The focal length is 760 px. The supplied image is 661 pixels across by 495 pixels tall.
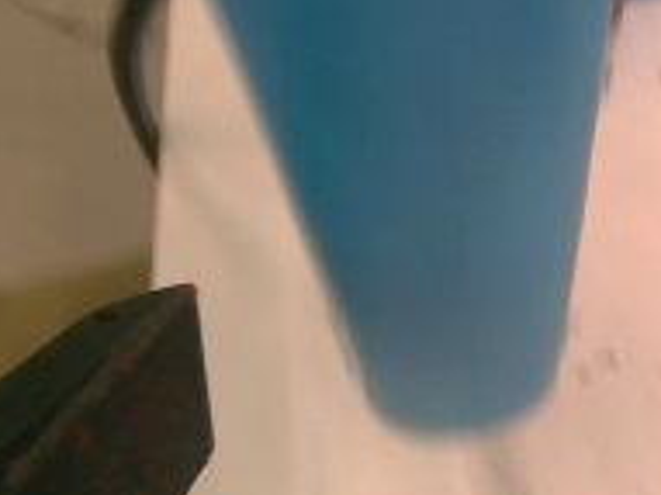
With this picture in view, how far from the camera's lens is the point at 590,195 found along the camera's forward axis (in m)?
0.290

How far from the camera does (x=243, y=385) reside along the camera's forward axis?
275 mm

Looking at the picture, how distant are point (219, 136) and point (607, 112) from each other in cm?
16.7

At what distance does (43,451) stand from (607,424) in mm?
214

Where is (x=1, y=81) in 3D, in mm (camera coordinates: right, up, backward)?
(-599, 310, -1567)

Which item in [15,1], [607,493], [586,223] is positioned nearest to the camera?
[607,493]

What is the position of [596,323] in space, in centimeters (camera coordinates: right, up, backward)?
(9.6, -2.8, -26.0)

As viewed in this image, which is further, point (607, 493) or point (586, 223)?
point (586, 223)

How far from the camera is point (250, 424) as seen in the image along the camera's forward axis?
267 mm

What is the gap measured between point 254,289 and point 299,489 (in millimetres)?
80

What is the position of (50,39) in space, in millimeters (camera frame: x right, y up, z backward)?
(-529, 403, -1610)

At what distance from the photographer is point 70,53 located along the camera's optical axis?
158.0cm

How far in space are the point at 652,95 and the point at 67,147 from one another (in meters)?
1.286

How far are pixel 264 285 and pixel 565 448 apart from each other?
0.127 meters

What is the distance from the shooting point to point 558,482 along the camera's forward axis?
23.4 centimetres

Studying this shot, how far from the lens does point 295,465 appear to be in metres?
0.256

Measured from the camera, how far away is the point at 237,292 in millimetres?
297

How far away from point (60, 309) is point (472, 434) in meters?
0.263

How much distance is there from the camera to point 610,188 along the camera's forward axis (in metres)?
0.290

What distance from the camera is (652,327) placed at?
0.255 m

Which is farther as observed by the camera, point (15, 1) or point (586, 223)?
point (15, 1)

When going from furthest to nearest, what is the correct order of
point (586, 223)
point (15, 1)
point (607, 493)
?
point (15, 1) → point (586, 223) → point (607, 493)

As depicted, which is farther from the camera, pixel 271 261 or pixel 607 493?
pixel 271 261
